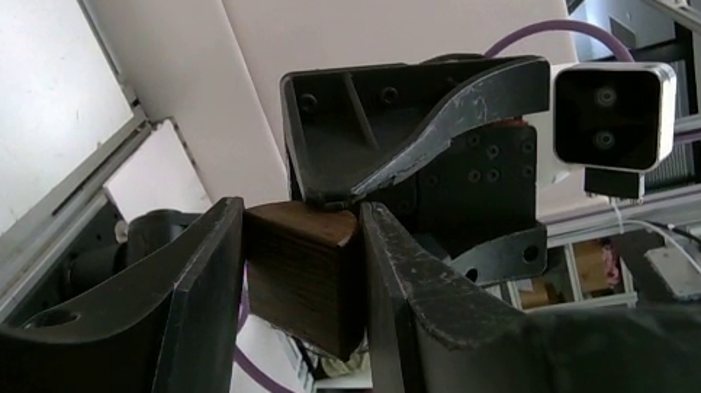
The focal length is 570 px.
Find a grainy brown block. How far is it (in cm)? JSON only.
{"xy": [305, 255], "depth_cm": 13.4}
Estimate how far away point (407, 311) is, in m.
0.077
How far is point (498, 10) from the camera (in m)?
0.679
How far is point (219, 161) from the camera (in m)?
0.807
